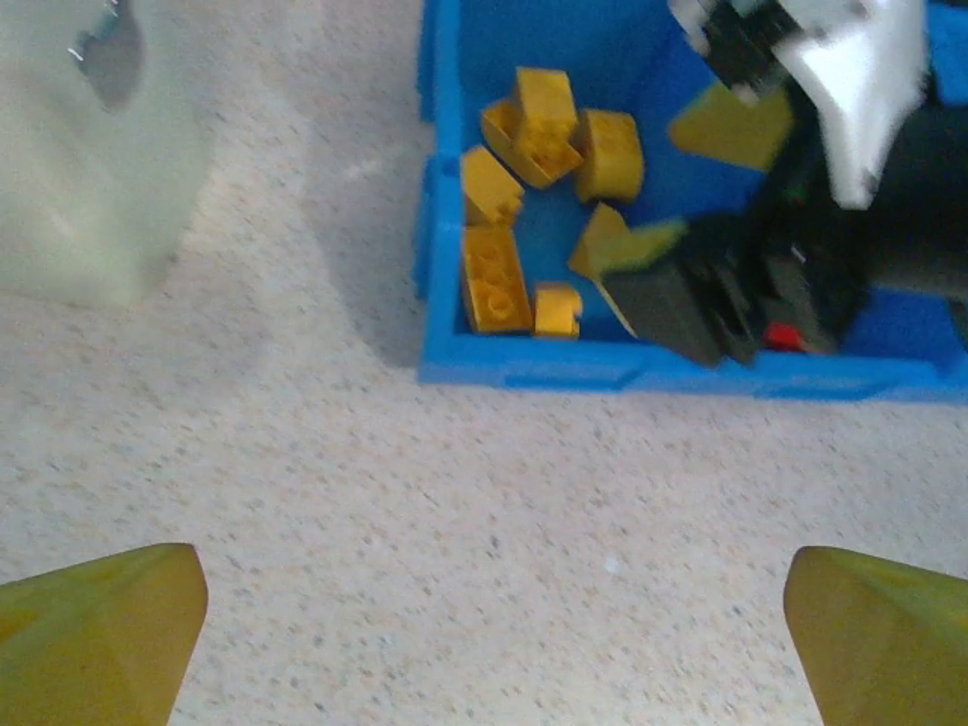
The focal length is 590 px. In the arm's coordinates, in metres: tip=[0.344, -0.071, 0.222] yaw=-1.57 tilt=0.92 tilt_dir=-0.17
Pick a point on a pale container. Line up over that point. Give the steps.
Pale container: pixel (91, 152)
Going straight down, the gripper lands at: (396, 611)
Gap right in the image ≈ -0.138 m
Gap up in the image ≈ 0.158 m
Image right, in the arm's axes = (cos(yaw), sin(yaw)) = (cos(-1.57), sin(-1.57)) = (0.001, -1.000)
Image up, in the arm's axes = (-sin(yaw), cos(yaw)) = (1.000, 0.001)
Move = gap right × image right + gap up × image up = -0.138 × (0.001, -1.000) + 0.158 × (1.000, 0.001) = (0.158, 0.138) m
Goal = tip + move = (0.344, -0.071) + (0.158, 0.138) = (0.502, 0.067) m
Distance to move = √(0.158² + 0.138²) = 0.210 m
Lined up before moving (within 0.02 m)? 0.210 ≥ 0.02, so no
